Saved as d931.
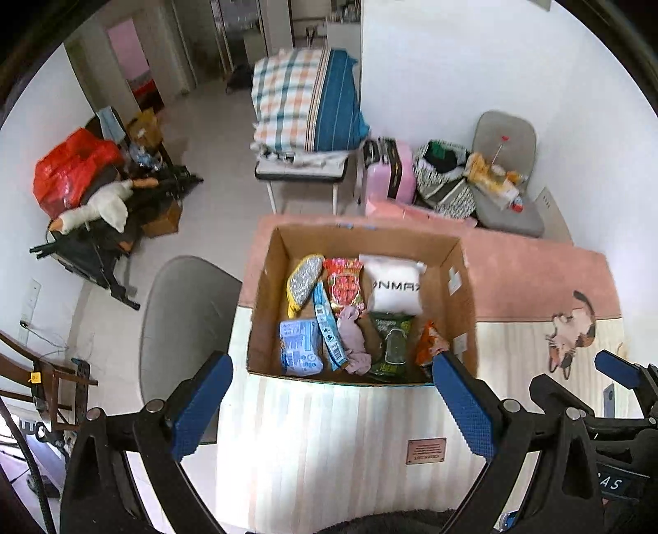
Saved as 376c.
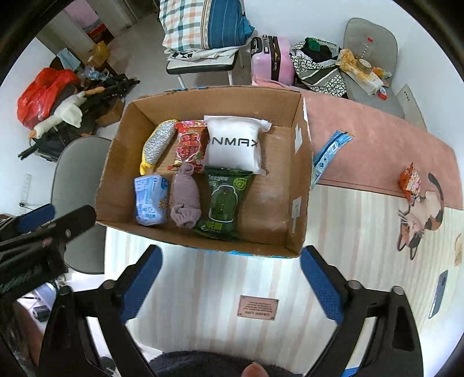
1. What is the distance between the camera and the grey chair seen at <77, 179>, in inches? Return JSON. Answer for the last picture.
{"answer_in": 13.2}
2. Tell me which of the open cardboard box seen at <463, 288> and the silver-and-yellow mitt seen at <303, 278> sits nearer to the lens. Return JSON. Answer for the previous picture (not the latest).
{"answer": "open cardboard box"}
